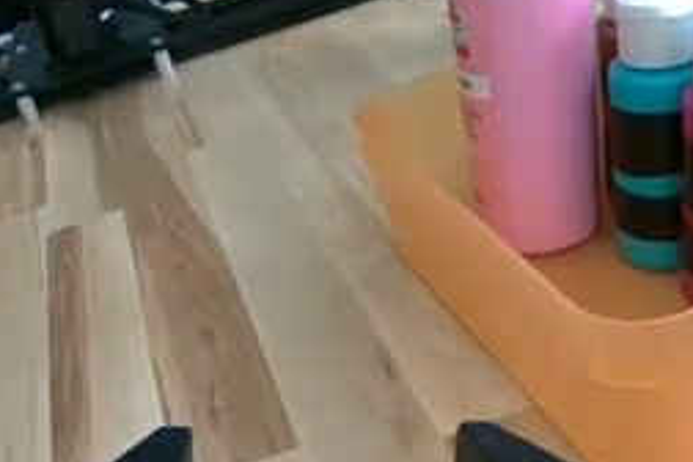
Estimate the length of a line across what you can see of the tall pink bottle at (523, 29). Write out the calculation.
Physical span ≈ 4.7 cm
Endpoints: (454, 33), (591, 27)
Apparent span = √((591 − 454)² + (33 − 27)²) = 137 px
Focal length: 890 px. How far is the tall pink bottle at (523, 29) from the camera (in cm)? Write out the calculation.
Distance = focal length × physical span / apparent span = 890 × 4.7 / 137 = 30.5 cm
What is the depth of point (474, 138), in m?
0.341
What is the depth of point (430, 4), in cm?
64.5
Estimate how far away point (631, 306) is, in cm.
31.9
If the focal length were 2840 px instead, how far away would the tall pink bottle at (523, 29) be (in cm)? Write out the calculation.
Distance = focal length × physical span / apparent span = 2840 × 4.7 / 137 = 97.4 cm
